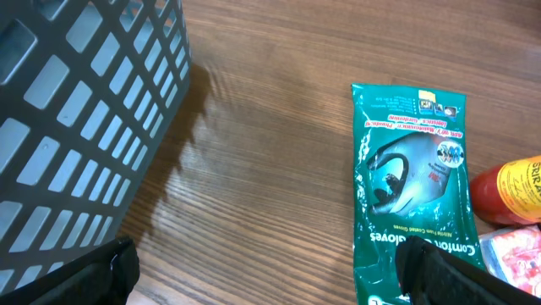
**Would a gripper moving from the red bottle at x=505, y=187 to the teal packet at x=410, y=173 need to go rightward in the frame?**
no

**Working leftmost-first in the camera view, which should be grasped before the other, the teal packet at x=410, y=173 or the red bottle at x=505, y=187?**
the teal packet

